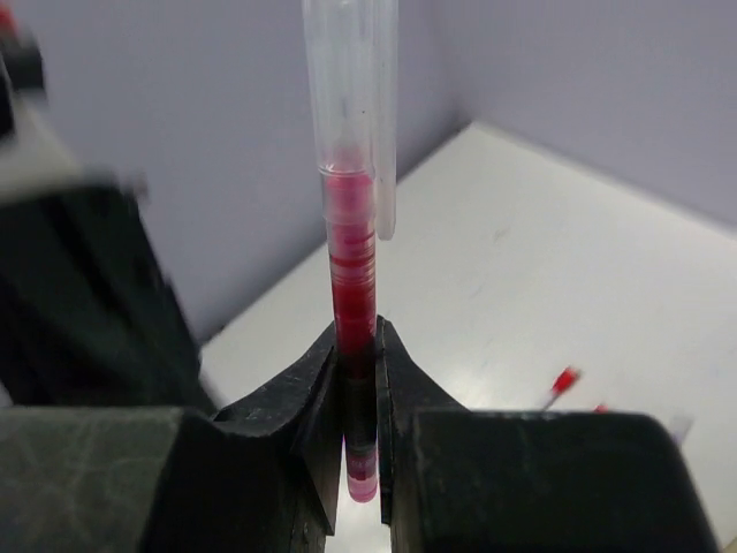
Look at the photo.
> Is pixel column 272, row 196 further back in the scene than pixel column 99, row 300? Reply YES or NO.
YES
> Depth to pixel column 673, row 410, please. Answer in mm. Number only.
480
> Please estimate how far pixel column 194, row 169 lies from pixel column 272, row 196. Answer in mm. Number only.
142
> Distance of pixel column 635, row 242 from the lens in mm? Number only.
610
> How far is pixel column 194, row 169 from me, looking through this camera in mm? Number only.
697
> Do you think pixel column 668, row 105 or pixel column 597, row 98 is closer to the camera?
pixel column 668, row 105
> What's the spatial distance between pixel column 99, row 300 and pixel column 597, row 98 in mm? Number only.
651
